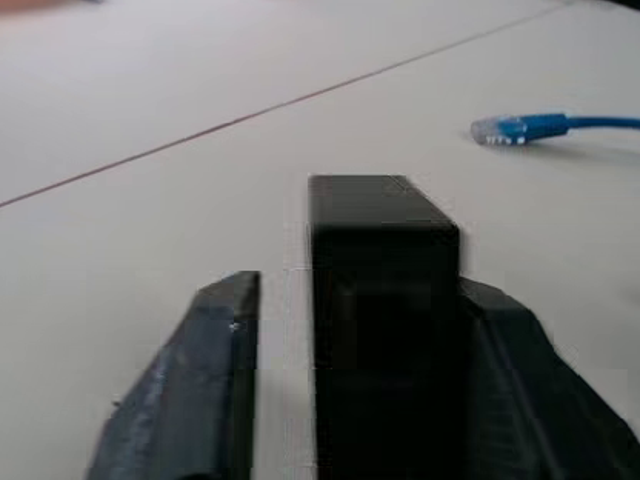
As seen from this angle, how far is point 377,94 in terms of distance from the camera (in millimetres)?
325

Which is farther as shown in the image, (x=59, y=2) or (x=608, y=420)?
(x=59, y=2)

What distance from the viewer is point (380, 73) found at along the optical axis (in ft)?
1.16

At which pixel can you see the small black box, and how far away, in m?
[385, 385], 0.077 m

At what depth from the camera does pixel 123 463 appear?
6.0 cm

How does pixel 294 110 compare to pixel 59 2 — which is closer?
pixel 294 110

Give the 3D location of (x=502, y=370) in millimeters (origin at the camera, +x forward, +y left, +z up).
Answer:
(69, -20, -15)

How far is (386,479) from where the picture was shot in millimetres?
80

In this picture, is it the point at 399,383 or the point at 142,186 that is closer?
the point at 399,383

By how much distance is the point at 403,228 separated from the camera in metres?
0.08

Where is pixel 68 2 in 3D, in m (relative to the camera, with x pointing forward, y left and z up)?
(0.401, 0.170, 0.161)

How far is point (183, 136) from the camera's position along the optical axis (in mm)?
256

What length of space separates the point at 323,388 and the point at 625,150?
0.888 ft

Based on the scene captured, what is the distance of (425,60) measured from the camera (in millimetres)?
384

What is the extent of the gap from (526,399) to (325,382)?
25 millimetres

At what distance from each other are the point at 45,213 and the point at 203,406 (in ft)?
0.52

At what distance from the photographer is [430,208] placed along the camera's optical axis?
0.289ft

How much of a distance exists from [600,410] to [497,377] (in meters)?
0.01
